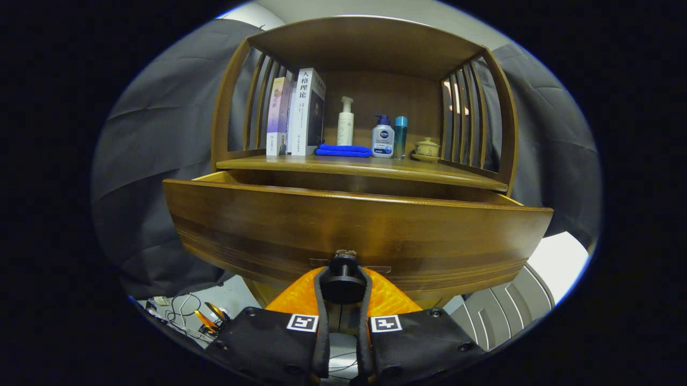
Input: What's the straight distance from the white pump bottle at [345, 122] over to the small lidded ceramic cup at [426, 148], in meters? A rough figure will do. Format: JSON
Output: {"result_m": 0.24}
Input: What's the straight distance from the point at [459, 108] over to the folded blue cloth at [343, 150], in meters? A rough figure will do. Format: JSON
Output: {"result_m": 0.38}
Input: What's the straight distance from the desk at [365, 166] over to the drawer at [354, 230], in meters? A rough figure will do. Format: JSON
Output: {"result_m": 0.13}
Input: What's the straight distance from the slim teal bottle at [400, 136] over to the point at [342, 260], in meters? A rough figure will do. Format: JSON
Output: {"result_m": 0.43}
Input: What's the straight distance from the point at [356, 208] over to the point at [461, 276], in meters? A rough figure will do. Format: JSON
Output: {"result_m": 0.17}
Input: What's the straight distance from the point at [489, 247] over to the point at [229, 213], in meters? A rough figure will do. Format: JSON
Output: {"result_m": 0.29}
